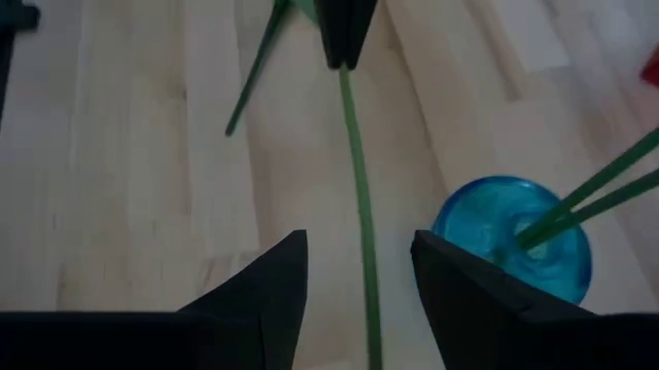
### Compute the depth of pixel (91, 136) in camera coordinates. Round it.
26 cm

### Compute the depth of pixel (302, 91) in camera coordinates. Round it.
27 cm

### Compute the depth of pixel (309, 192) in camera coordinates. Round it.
24 cm

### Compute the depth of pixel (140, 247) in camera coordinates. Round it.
23 cm

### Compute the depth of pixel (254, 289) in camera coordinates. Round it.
6 cm

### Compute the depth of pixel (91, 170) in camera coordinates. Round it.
25 cm

